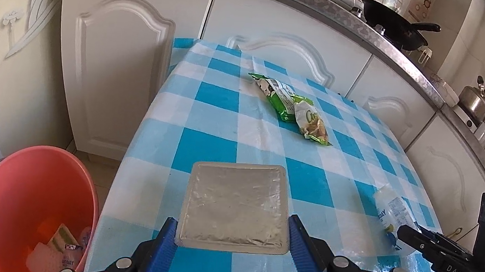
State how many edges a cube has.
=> 12 edges
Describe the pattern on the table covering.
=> Checks
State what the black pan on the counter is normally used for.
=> It is normally used for frying or cooking food on a stove.
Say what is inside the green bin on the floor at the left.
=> The bin is pinkish red, with some litter inside.
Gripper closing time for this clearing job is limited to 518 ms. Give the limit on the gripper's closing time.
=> 518 ms
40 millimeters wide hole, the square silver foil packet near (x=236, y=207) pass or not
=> No.
